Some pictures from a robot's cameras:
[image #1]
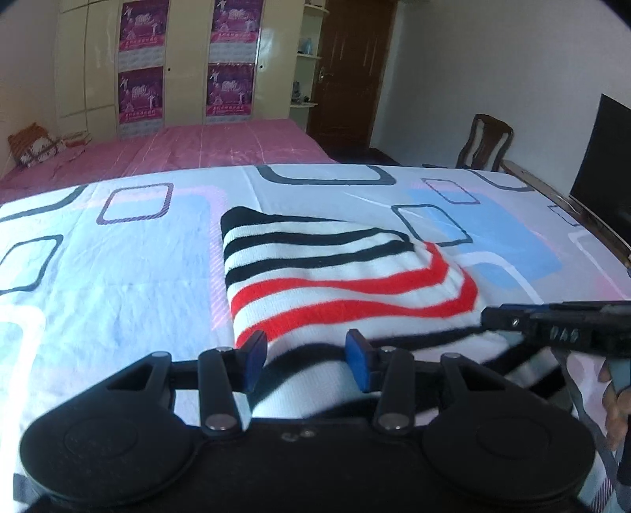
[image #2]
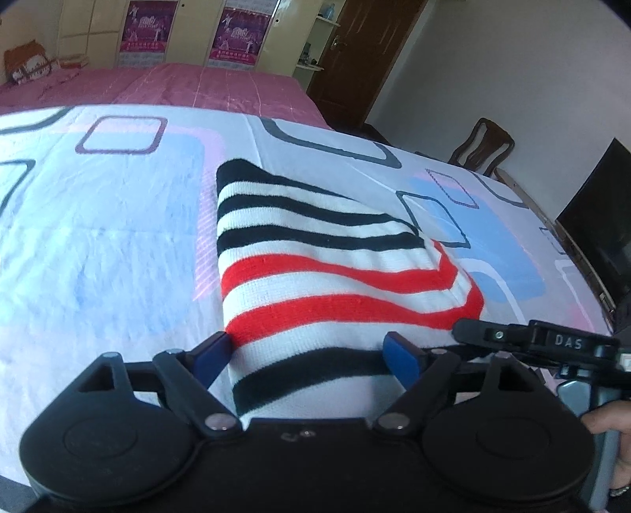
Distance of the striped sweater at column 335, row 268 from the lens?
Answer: 0.19 m
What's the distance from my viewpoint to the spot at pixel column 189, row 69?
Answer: 1.28 m
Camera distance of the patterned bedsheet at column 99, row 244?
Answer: 0.18 m
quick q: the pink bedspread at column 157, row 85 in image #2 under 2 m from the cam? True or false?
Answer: true
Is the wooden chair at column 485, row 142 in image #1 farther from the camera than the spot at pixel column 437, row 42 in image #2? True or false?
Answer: false
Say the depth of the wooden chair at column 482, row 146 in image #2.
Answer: 1.90 m
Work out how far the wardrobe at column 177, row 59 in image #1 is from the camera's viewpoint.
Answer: 1.68 m
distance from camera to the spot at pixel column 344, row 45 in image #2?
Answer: 2.37 m
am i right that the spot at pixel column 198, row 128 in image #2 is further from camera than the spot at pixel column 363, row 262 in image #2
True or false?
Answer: true
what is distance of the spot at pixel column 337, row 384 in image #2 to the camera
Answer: 0.13 m
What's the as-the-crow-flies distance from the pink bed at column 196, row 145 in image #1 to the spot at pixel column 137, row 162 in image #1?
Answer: 0.31 m
